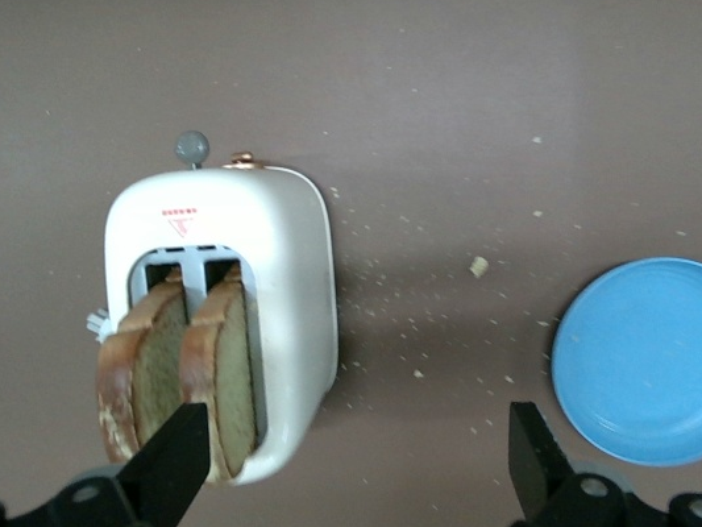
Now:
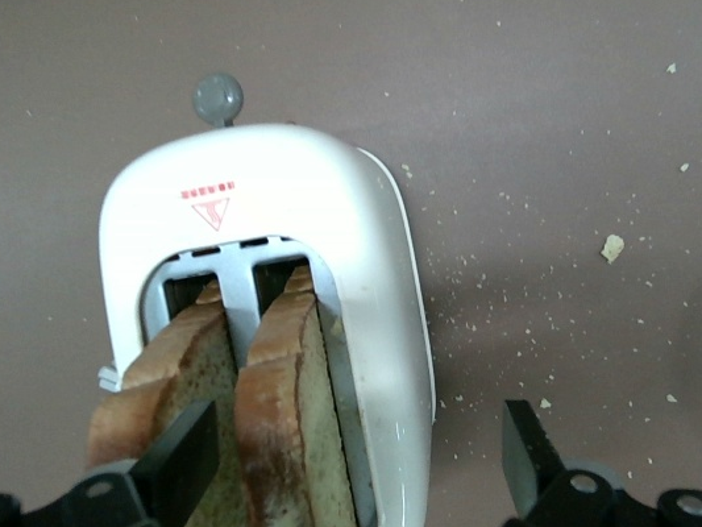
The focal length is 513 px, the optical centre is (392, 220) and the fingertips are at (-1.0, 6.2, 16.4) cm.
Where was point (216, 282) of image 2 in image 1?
[180, 268]
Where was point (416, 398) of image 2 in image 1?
[303, 354]
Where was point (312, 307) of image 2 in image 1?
[238, 292]
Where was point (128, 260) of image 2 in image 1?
[123, 249]
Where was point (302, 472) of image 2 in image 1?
[213, 385]
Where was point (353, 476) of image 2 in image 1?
[256, 399]
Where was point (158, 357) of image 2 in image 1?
[139, 315]
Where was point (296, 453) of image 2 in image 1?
[211, 375]
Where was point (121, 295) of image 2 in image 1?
[117, 272]
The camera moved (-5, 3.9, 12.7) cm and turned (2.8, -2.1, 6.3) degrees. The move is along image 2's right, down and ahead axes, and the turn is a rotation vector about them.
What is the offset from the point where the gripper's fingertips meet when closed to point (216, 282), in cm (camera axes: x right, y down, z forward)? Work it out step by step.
Match in image 1: (180, 268)
Lens distortion: small
Without the rotation = (180, 268) rotated by (-2.8, 2.1, -6.3) degrees = (208, 314)
Disparity in y = 314 - 282 = 32 px
Pixels from centre = 314 - 220 = 94 px
Depth = (focal length * move down - pixels from centre * move ahead) / disparity = (513 * 3.9 - 94 * 12.7) / 32 = (2000.7 - 1193.8) / 32 = 806.9 / 32 = 25.2 cm
Right of the camera = (x - centre x) * depth / focal length = (216 - 392) * 25.2 / 513 = -8.6 cm
Down from the camera = (y - centre y) * depth / focal length = (282 - 220) * 25.2 / 513 = 3.0 cm
From the fingertips = (right, down, depth) - fingertips = (-8.6, 3.0, 25.2) - (-1.0, 6.2, 16.4) = (-7.6, -3.2, 8.8) cm
If I closed now, would that point be between the fingertips? no
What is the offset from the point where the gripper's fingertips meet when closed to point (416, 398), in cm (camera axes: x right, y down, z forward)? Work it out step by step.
Match in image 1: (303, 354)
Lens distortion: small
Without the rotation = (303, 354) rotated by (-2.8, 2.1, -6.3) degrees = (338, 388)
Disparity in x = 338 - 416 = -78 px
Pixels from centre = 338 - 392 = -54 px
Depth = (focal length * move right - pixels from centre * move ahead) / disparity = (513 * (-5) - (-54) * 12.7) / (-78) = (-2565 - (-685.8)) / (-78) = -1879.2 / (-78) = 24.1 cm
Right of the camera = (x - centre x) * depth / focal length = (416 - 392) * 24.1 / 513 = 1.1 cm
Down from the camera = (y - centre y) * depth / focal length = (398 - 220) * 24.1 / 513 = 8.4 cm
From the fingertips = (right, down, depth) - fingertips = (1.1, 8.4, 24.1) - (-1.0, 6.2, 16.4) = (2.1, 2.2, 7.7) cm
If I closed now, would that point be between the fingertips? no
